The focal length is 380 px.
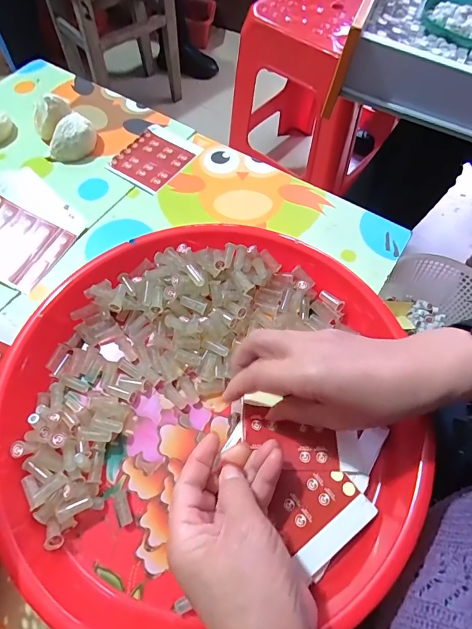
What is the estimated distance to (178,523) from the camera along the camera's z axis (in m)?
0.223

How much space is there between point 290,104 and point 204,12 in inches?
38.52

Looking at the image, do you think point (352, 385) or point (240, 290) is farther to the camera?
point (240, 290)

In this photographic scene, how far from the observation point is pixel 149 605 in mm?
259

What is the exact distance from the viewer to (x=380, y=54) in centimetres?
51.7

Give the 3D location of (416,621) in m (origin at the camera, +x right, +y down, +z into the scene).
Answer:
(0.108, 0.184, 0.228)

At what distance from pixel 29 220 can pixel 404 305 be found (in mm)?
742

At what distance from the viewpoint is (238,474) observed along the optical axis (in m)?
0.253

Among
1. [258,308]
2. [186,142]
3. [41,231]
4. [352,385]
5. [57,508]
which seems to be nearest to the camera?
[352,385]

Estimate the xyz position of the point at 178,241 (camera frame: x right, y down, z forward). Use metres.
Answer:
(-0.056, -0.071, 0.370)

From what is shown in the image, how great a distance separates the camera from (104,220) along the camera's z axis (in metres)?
0.428

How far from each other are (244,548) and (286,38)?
88.9 centimetres

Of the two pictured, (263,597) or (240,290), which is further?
(240,290)

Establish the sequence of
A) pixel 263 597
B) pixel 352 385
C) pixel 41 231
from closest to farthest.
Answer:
pixel 263 597 < pixel 352 385 < pixel 41 231

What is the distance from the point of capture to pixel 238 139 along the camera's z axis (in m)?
1.042

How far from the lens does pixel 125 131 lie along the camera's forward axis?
50.1 centimetres

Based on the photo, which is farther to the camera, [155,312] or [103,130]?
[103,130]

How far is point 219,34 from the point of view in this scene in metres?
1.693

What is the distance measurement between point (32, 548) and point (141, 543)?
0.073 m

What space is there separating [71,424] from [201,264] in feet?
0.581

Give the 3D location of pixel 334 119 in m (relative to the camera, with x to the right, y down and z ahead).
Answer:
(0.210, -0.418, 0.813)

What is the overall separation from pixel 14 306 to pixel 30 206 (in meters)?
0.120

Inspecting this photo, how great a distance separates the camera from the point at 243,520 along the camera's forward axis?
0.699ft
